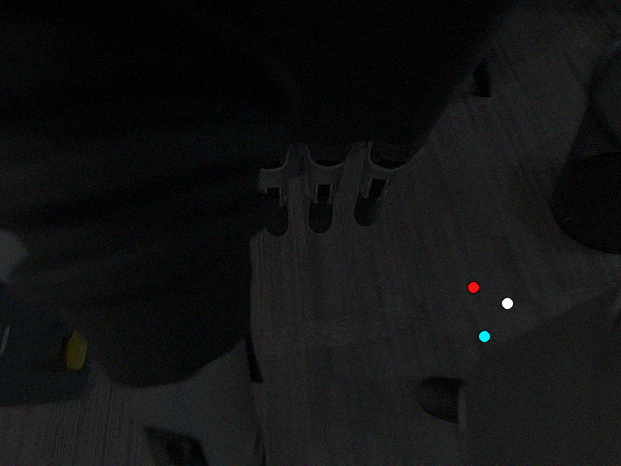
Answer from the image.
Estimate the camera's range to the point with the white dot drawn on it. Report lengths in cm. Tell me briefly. About 52.1 cm.
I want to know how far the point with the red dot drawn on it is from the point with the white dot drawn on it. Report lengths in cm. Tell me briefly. Roughly 6.0 cm.
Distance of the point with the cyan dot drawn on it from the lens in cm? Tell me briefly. Looks like 51.8 cm.
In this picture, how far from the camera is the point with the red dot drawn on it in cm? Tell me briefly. Looks like 54.9 cm.
